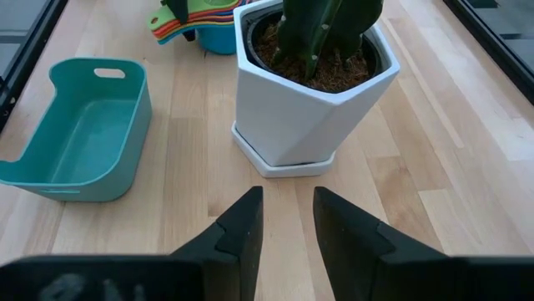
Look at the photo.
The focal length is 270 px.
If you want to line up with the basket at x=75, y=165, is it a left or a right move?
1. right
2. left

2. left

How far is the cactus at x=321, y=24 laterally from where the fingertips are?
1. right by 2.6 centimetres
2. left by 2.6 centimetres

1. right by 2.6 centimetres

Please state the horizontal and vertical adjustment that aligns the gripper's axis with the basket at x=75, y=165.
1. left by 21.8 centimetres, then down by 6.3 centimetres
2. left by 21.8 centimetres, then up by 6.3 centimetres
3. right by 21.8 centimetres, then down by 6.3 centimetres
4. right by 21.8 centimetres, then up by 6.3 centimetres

1. left by 21.8 centimetres, then down by 6.3 centimetres

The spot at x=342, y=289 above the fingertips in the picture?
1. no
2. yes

1. no

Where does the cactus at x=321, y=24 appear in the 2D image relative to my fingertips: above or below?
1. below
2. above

2. above

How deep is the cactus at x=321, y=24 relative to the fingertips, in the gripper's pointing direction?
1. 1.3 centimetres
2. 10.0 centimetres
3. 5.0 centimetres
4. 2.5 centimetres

2. 10.0 centimetres

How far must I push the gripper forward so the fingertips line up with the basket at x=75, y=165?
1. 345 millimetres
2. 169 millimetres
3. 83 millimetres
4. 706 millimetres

2. 169 millimetres

